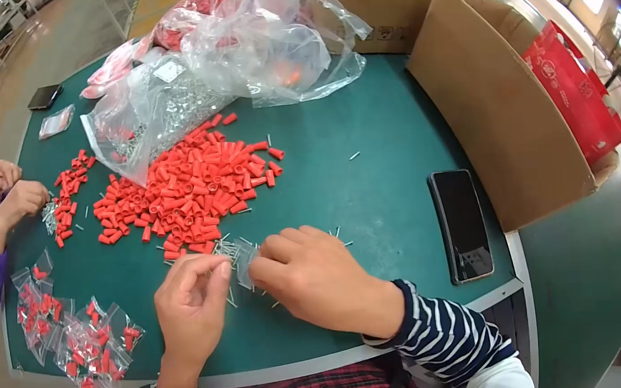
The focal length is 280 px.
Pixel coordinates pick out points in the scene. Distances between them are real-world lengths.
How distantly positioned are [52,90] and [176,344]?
765 mm

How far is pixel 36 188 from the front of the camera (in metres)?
0.317

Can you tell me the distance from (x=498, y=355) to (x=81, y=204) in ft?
2.136

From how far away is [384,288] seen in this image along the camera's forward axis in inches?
8.93

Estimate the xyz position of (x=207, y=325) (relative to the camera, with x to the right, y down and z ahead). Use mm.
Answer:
(-91, 120, 218)

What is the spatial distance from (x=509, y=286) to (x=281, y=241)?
366mm

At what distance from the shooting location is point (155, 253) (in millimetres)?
338

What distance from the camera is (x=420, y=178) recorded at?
15.55 inches

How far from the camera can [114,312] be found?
290 mm

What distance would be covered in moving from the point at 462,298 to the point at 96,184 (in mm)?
612

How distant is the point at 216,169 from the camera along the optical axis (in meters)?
0.366

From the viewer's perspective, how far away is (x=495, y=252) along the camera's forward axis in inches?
13.54

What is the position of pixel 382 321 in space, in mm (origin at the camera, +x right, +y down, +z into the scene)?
(66, 106, 214)

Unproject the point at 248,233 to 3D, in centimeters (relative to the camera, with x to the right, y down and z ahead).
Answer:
(-8.1, 5.2, 35.3)

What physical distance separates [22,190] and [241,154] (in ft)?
1.368

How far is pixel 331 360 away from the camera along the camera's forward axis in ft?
0.933

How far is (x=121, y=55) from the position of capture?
1.556 feet
